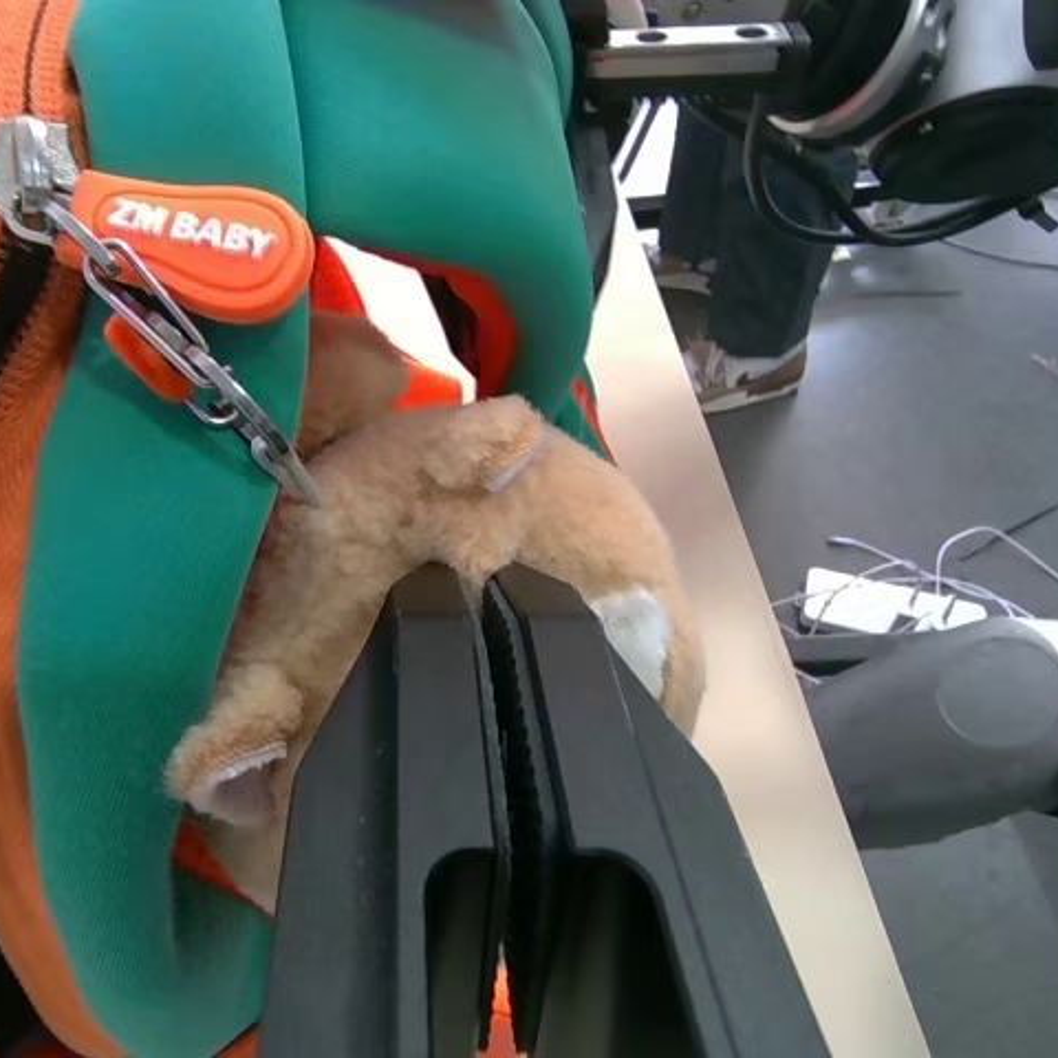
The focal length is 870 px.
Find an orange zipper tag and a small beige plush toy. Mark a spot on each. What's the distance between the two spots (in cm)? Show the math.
Orange zipper tag: at (225, 247), depth: about 8.7 cm
Small beige plush toy: at (477, 490), depth: about 10.2 cm
Difference across the image: about 3.5 cm
Depth difference = 10.2 - 8.7 = 1.5 cm
Distance = sqrt(difference across the image^2 + depth difference^2) = sqrt(3.5^2 + 1.5^2) = 3.8 cm
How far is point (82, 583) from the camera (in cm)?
8.6
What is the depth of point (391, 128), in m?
0.100
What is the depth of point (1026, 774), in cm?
38.2
